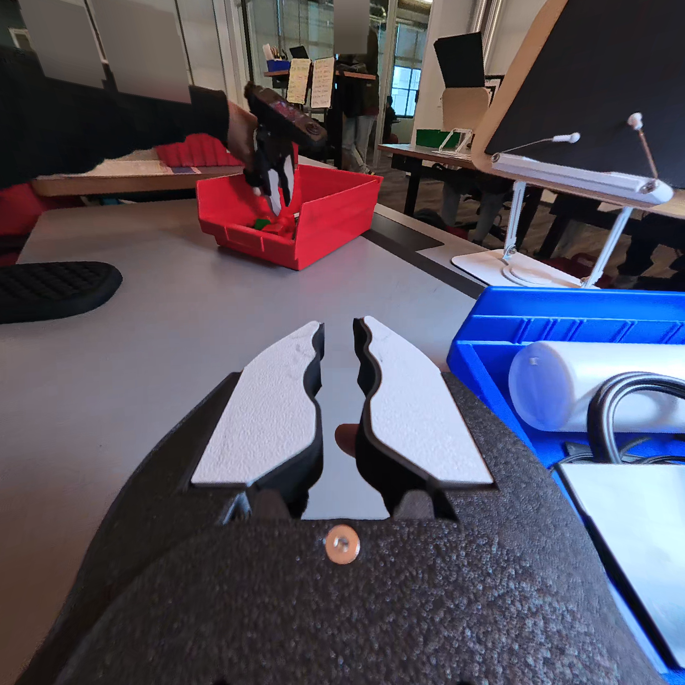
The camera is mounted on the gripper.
### How far do you reckon the spot at 584,202 is from the spot at 314,204 in cm? A rough figure will do.
158

### How far do you reckon the spot at 637,50 is from the spot at 194,456 in cm? A rough figure will do.
56

### How far do you reckon the spot at 45,527 is from the spot at 44,198 in cm? A rough figure will do.
79

### Which one is more distant from the lens: the spot at 314,204 or the spot at 44,198?
spot at 44,198

### I'm trying to tell which is farther from the camera, the spot at 506,241 or the spot at 194,456.
spot at 506,241

### camera distance: the spot at 637,50 less than the spot at 584,202? Yes or no?
yes

### the depth at the spot at 45,527 in cm? A rough figure will do.
17

